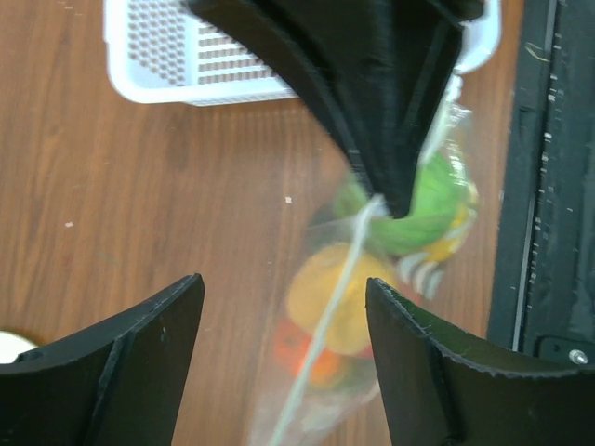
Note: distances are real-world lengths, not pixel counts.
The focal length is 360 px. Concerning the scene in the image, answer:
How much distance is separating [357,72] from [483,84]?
0.36 metres

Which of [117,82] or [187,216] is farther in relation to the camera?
[187,216]

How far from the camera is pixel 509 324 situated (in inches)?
14.66

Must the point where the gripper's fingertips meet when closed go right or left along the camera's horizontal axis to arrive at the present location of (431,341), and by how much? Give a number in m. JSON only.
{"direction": "right", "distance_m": 0.038}

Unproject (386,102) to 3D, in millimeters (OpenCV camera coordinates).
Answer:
(27, -41, 119)

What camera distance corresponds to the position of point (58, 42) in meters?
0.47

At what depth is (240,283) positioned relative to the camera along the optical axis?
407mm

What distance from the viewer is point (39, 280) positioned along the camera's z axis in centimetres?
43.8

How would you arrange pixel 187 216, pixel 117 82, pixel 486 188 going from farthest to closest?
pixel 187 216
pixel 486 188
pixel 117 82

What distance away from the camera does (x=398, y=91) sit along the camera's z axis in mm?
127

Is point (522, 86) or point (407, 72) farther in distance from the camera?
point (522, 86)

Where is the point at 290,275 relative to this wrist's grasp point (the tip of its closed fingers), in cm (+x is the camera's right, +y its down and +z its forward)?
(-0.6, 3.0, 25.4)

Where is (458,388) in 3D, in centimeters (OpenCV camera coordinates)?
(2.8, 3.0, 6.5)

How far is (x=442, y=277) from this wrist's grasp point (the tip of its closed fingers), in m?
0.28

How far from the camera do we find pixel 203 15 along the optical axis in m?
0.10

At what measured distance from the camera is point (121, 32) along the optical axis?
343 millimetres

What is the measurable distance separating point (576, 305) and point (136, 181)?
501mm

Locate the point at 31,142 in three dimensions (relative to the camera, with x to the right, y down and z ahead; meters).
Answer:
(-0.348, -0.107, 0.457)

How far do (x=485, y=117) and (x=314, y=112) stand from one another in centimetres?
33.3

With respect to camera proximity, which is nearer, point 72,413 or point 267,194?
point 72,413

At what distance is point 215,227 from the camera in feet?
1.37

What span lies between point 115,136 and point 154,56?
0.12 m

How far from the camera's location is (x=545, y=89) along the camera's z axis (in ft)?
1.28

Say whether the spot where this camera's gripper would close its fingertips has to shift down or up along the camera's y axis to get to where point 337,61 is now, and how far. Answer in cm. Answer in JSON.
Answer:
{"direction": "up", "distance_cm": 7.4}

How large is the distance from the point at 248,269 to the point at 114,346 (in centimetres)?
32.9

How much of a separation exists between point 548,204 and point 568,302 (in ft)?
0.33

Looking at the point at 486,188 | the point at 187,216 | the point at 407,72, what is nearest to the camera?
the point at 407,72
